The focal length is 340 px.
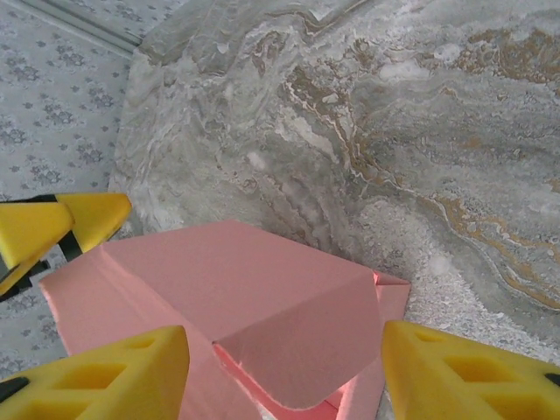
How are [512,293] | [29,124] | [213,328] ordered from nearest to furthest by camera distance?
1. [213,328]
2. [512,293]
3. [29,124]

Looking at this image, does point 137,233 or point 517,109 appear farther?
point 137,233

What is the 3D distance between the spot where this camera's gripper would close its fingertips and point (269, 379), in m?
0.043

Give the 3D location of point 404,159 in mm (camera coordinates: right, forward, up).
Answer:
(83, 229, 34)

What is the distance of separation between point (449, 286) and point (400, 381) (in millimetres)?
134

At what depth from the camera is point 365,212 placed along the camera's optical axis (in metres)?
0.245

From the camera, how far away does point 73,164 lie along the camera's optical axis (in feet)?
2.102

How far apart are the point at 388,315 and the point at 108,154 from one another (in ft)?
2.154

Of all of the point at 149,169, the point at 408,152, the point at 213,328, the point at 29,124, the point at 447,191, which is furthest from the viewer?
the point at 29,124

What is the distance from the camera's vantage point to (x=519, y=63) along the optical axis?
7.44 inches

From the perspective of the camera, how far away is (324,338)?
5.90 inches

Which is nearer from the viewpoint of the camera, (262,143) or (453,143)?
(453,143)

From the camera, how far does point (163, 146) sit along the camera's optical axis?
503 millimetres

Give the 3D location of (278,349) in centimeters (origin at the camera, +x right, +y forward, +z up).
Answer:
(-0.1, 13.5, -5.5)

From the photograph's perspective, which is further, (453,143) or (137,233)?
(137,233)

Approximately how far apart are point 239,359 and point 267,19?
356 millimetres

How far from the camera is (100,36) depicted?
0.655 m

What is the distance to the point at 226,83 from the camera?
0.406 metres

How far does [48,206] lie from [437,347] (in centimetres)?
20.5

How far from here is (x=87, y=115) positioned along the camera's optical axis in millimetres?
653

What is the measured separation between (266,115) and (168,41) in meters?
0.328

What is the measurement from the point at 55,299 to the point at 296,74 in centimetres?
26.1

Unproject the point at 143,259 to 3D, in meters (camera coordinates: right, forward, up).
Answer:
(-0.081, 0.200, -0.029)

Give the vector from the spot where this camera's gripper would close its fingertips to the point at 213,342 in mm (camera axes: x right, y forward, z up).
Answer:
(-26, 30, -12)

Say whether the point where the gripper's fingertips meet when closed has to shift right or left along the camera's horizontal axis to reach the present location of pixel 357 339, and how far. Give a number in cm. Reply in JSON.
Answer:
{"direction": "right", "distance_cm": 3.5}

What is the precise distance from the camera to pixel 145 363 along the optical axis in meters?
0.070

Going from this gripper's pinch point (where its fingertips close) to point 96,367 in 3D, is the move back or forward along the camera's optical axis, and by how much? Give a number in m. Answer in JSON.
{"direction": "back", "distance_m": 0.021}
